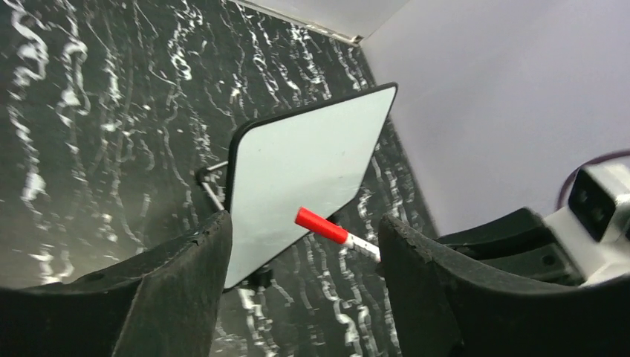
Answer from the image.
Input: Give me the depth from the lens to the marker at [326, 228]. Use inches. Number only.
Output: 8.8
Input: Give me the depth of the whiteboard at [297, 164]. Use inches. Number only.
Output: 13.2
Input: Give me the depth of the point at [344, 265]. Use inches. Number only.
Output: 20.5
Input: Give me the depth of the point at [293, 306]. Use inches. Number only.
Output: 17.0
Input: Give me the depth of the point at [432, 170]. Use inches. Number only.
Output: 31.1
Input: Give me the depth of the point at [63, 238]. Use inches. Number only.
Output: 11.8
